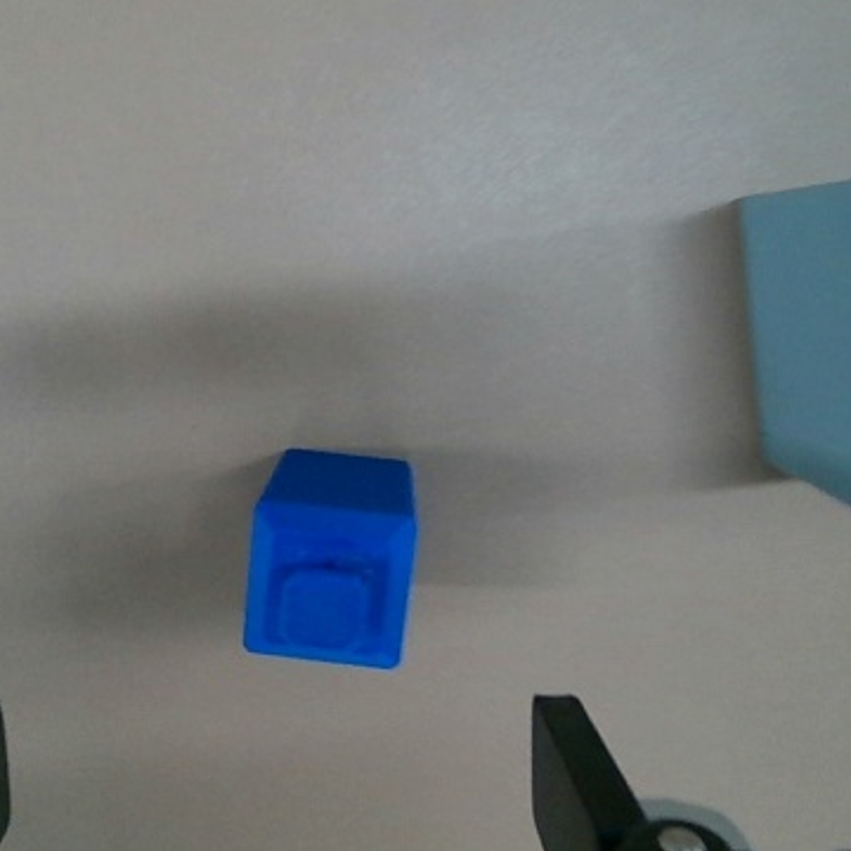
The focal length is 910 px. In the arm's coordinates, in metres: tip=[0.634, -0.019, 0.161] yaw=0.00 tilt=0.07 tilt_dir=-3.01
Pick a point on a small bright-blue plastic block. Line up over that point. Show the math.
Small bright-blue plastic block: at (336, 523)
Where the gripper would land: (325, 522)
Error right in the picture ≈ 0.003 m
Error up in the picture ≈ 0.000 m
Picture right, in the arm's axes = (cos(yaw), sin(yaw)) = (cos(0.00), sin(0.00)) = (1.000, 0.000)
Picture up, in the arm's axes = (-sin(yaw), cos(yaw)) = (0.000, 1.000)
Move = error right · picture right + error up · picture up = 0.003 · (1.000, 0.000) + 0.000 · (0.000, 1.000) = (0.003, 0.000) m
Target = tip + move = (0.634, -0.019) + (0.003, 0.000) = (0.637, -0.019) m
Distance to move = √(0.003² + 0.000²) = 0.003 m
Lined up already (within 0.02 m)? 0.003 < 0.02, so yes
